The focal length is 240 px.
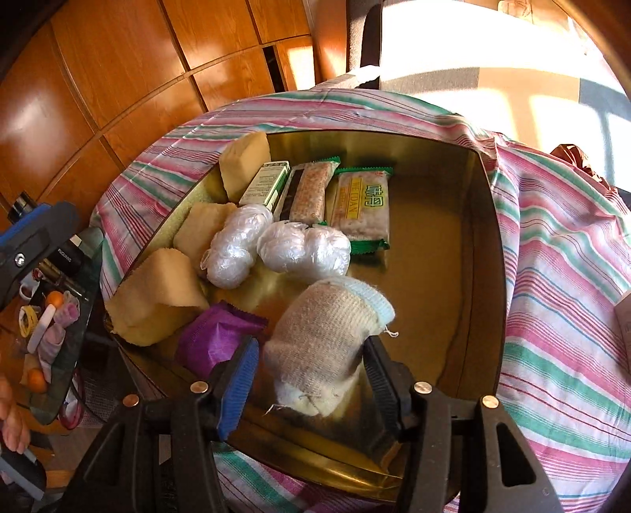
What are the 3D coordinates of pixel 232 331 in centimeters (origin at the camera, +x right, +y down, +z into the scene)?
(-5.0, 3.5, 14.7)

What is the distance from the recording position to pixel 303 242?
0.17 meters

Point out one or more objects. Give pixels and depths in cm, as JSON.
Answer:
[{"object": "purple packet", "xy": [213, 339], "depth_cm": 13.9}, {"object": "gold metal tin", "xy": [485, 221], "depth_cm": 14.8}, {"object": "rolled beige sock", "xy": [327, 343], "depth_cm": 9.6}]

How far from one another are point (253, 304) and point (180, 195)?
10.02 inches

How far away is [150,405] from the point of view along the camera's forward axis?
2.51 inches

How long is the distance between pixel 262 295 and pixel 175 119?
0.85 m

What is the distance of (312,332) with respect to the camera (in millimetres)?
100

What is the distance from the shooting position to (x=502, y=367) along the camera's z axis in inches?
4.86

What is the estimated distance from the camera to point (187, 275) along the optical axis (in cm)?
16.8

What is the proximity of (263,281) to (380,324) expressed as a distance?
0.12 meters

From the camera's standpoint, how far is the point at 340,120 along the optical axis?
0.35 meters

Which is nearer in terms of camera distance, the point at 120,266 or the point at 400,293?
the point at 400,293

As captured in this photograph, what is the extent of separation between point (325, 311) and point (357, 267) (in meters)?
0.10

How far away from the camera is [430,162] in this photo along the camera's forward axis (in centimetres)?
20.8

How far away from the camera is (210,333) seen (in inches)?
5.54

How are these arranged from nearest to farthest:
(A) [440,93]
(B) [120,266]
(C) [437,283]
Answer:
(C) [437,283], (B) [120,266], (A) [440,93]

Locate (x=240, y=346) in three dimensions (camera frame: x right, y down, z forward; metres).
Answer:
(-0.031, 0.031, 0.102)

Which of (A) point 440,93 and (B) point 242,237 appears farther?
(A) point 440,93
